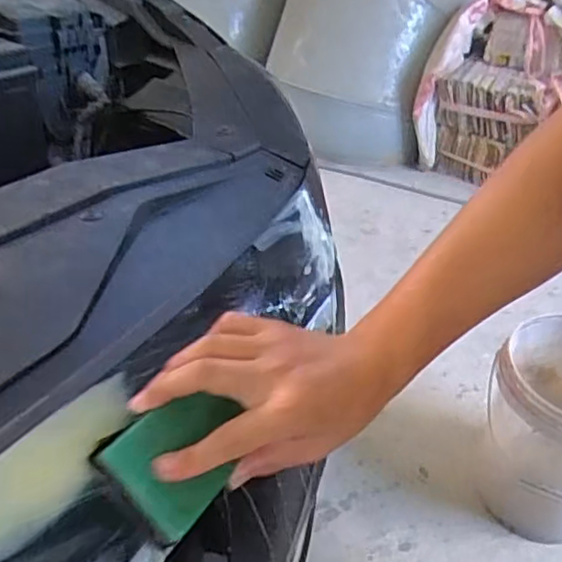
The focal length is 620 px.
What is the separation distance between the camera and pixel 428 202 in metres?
2.060

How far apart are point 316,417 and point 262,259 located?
21.1 cm

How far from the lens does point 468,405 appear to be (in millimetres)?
1372

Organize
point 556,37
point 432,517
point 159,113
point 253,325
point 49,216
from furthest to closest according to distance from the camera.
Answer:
point 556,37 → point 432,517 → point 159,113 → point 49,216 → point 253,325

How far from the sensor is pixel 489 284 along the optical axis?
0.410 m

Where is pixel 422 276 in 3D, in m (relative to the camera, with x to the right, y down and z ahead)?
(0.098, -0.003, 0.422)

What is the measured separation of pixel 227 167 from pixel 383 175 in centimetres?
158.8

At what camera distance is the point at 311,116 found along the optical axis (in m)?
2.139

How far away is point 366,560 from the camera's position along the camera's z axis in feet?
3.602

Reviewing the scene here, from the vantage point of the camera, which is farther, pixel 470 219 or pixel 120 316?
pixel 120 316

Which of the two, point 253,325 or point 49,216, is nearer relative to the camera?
point 253,325

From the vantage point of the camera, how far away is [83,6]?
94.2 cm

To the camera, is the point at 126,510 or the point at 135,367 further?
the point at 135,367

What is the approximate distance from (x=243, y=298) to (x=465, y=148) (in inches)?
73.29

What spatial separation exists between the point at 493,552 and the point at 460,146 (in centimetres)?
149.6

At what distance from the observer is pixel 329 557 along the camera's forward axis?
109.8cm

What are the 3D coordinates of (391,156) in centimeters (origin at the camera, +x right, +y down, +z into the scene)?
(40.6, -46.1, 223.3)

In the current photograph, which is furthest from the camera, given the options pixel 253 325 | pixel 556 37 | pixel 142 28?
pixel 556 37

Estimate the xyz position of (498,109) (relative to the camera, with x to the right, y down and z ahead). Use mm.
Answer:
(768, -609, 2098)

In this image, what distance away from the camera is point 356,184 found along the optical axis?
2.131 meters

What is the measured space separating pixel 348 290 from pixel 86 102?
89.4 centimetres

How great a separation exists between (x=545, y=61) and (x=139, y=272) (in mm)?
2092

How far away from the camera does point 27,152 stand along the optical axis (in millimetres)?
919
